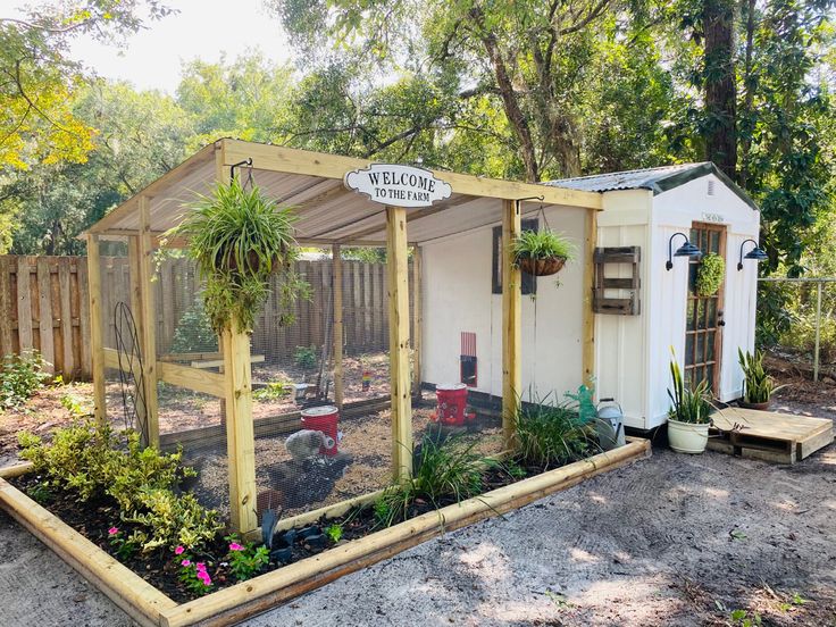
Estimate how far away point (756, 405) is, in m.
6.125
